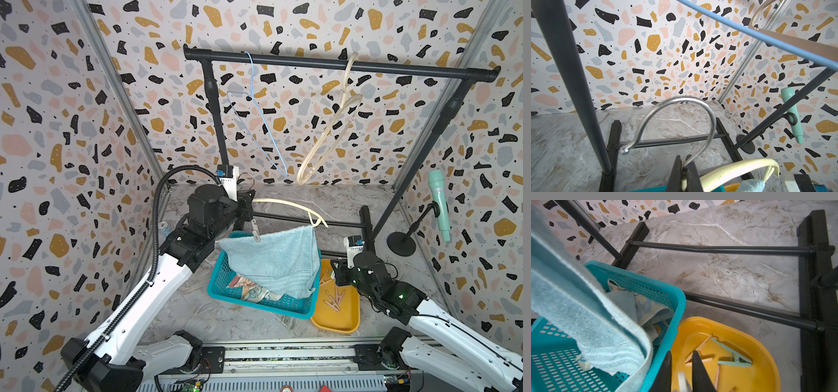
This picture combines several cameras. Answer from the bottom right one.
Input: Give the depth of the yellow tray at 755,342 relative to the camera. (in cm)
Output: Around 15.6 centimeters.
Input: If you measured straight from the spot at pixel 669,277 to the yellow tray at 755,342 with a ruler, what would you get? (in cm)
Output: roughly 26.6 centimeters
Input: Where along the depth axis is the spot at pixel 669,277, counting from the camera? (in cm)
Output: Around 34.4 centimeters.
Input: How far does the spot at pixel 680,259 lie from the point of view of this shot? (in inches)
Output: 14.2 inches or so.
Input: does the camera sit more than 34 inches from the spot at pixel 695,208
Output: No.
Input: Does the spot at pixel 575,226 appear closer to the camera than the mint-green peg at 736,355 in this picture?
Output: No.
